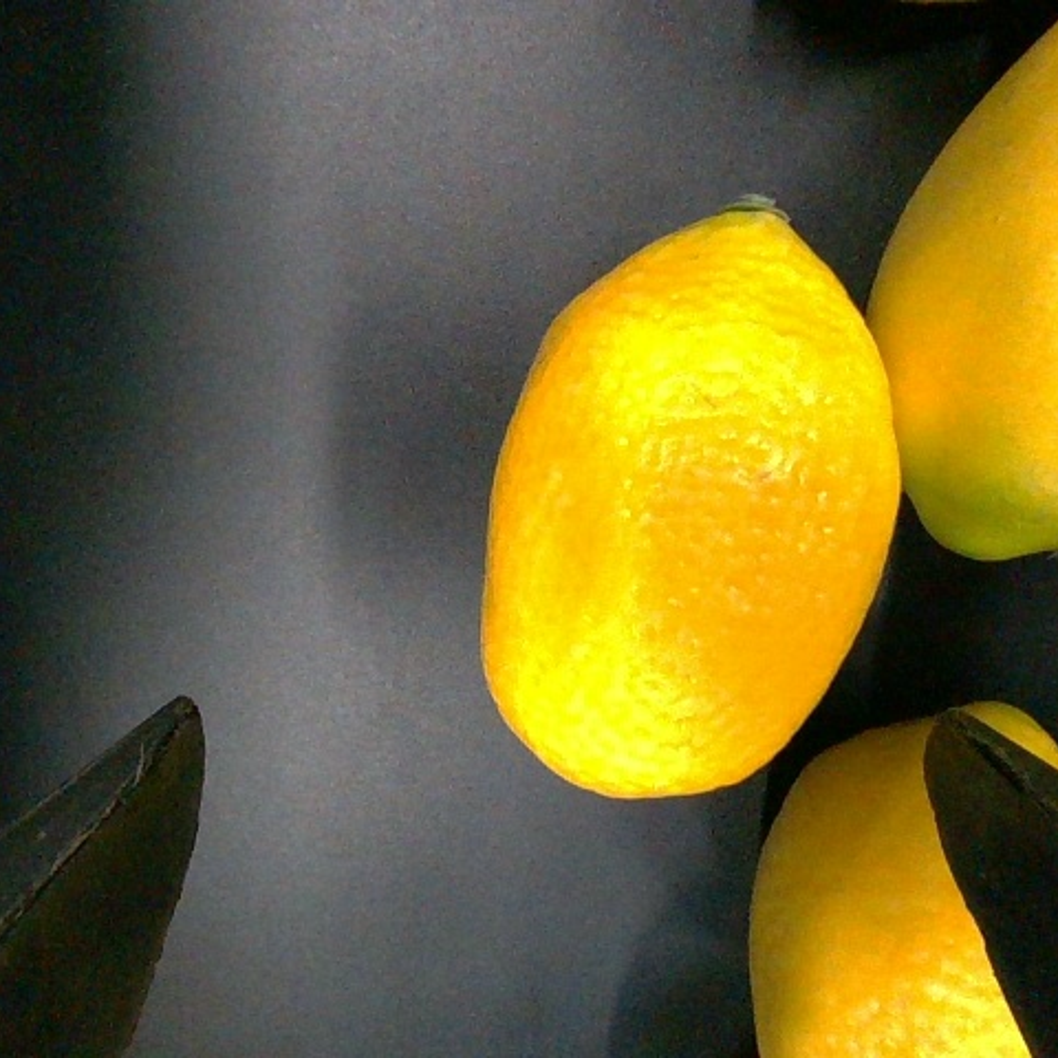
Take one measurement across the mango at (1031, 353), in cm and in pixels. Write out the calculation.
True size ≈ 6.4 cm
Edges: (1031, 49), (1031, 554)
Size in pixels = 554 − 49 = 505 px
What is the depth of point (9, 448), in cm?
16.5
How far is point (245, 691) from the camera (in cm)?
17.3
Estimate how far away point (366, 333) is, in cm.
15.3
